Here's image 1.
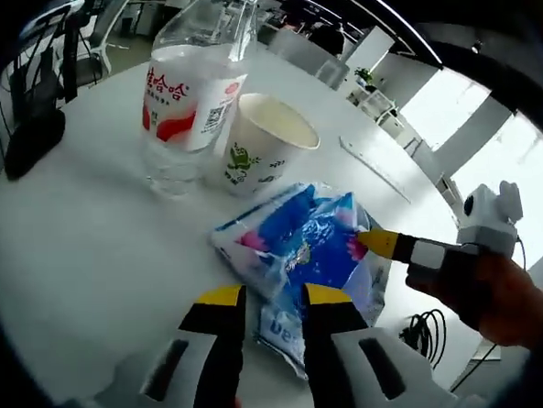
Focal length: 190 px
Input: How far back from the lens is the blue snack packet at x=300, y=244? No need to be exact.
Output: From where the picture was taken, the blue snack packet at x=300, y=244 is about 15 cm away.
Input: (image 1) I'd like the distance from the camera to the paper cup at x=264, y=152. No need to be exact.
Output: The paper cup at x=264, y=152 is at a depth of 14 cm.
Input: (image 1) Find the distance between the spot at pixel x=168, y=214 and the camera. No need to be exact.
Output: The spot at pixel x=168, y=214 appears at a camera distance of 14 cm.
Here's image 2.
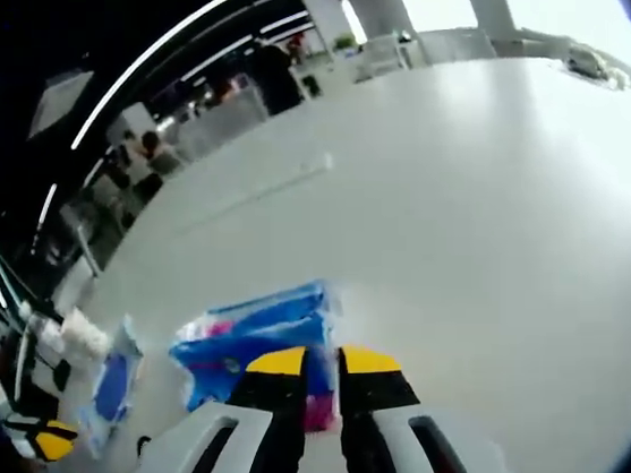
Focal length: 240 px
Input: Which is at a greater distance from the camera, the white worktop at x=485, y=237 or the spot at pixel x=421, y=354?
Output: Of the pair the white worktop at x=485, y=237 and the spot at pixel x=421, y=354, the one farther out is the white worktop at x=485, y=237.
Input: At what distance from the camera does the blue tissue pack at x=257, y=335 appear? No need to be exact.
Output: Looking through the camera, the blue tissue pack at x=257, y=335 is about 14 cm away.
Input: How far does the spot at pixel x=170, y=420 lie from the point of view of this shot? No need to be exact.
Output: From the lens, the spot at pixel x=170, y=420 is about 14 cm away.
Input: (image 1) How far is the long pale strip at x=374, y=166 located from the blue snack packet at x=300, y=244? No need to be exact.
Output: A straight line from the long pale strip at x=374, y=166 to the blue snack packet at x=300, y=244 would be 38 cm long.
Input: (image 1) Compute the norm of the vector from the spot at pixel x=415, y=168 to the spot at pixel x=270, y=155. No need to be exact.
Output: As the crow flies, the spot at pixel x=415, y=168 to the spot at pixel x=270, y=155 is 102 cm.
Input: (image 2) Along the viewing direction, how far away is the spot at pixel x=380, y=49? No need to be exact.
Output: Seen from the camera, the spot at pixel x=380, y=49 lies at a depth of 220 cm.
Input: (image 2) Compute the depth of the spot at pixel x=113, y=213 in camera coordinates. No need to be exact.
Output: The spot at pixel x=113, y=213 appears at a camera distance of 296 cm.
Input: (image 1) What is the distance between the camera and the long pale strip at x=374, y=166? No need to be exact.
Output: Measured from the camera, the long pale strip at x=374, y=166 is 42 cm away.
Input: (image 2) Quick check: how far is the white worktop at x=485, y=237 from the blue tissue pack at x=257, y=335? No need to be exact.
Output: As the crow flies, the white worktop at x=485, y=237 to the blue tissue pack at x=257, y=335 is 18 cm.
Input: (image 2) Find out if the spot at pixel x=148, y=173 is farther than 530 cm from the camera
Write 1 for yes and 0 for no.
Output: 0
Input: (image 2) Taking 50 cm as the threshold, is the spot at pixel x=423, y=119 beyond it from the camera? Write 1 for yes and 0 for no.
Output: 0
